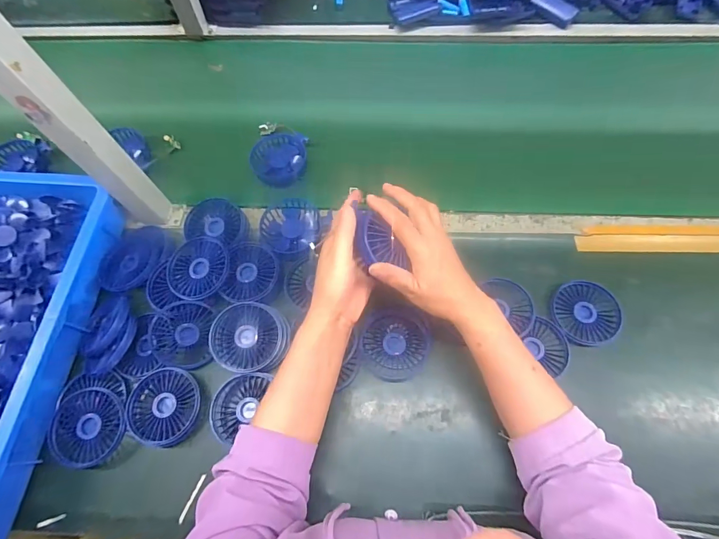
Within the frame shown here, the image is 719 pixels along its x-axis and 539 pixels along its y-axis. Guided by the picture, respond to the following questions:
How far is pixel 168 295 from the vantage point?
0.52m

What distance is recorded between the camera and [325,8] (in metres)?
0.79

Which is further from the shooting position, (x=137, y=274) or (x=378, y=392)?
(x=137, y=274)

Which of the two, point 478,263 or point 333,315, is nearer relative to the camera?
point 333,315

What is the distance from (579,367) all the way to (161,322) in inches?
22.37

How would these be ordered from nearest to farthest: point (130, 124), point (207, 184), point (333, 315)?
1. point (333, 315)
2. point (130, 124)
3. point (207, 184)

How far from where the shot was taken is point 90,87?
1.871 feet

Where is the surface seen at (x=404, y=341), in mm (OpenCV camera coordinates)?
(59, 94, 503)

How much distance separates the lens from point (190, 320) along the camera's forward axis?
51.9 centimetres

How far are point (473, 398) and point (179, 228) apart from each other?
469 mm

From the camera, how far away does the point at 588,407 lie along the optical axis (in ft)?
1.70

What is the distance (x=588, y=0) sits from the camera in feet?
2.38

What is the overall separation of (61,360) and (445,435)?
0.48 metres

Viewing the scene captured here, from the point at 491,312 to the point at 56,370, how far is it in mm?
520

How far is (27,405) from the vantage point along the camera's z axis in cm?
44.1

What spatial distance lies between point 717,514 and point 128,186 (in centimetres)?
80.8

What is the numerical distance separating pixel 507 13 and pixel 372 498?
33.24 inches

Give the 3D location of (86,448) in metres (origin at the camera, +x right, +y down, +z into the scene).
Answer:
(-0.328, 0.216, 0.471)

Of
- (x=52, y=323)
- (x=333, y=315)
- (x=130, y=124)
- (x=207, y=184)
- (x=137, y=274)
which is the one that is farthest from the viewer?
(x=207, y=184)

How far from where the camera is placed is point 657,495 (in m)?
0.46

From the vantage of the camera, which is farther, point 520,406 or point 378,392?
point 378,392

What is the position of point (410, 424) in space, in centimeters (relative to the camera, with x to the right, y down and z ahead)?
(6.3, 19.3, 48.0)

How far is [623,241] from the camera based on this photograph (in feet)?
1.78
